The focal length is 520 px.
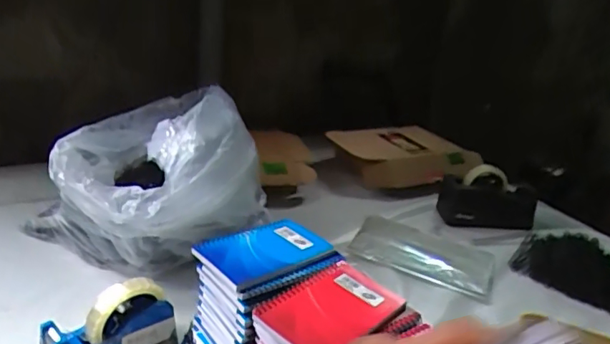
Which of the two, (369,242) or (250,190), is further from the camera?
(369,242)

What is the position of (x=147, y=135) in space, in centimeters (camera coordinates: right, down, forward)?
(-26.9, -6.2, 89.0)

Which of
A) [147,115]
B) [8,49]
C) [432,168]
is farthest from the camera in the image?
[432,168]

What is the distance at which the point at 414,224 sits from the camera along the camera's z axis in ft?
3.597

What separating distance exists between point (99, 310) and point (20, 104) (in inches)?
24.99

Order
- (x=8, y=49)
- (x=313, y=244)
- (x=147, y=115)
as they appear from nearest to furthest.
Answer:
(x=313, y=244) < (x=147, y=115) < (x=8, y=49)

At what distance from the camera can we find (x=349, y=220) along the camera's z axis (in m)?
1.146

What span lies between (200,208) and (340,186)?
49.6 cm

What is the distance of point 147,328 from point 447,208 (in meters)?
0.706

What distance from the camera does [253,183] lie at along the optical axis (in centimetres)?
91.6

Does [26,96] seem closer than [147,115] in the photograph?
No

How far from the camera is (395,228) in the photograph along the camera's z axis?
1089 millimetres

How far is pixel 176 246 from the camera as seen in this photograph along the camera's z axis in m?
0.825

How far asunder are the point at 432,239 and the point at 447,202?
0.333 ft

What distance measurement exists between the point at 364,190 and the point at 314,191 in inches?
4.53

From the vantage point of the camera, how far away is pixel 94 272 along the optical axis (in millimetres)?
844

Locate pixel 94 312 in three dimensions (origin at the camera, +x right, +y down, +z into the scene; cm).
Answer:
(-24.9, 16.5, 61.5)

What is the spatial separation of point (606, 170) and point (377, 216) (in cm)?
92.4

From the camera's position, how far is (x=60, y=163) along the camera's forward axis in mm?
686

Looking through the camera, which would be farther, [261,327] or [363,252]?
[363,252]

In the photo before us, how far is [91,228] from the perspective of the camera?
80.9 centimetres

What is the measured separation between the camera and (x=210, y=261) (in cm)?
52.6

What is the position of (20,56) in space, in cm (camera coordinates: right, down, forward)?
(-56.1, -22.8, 102.7)
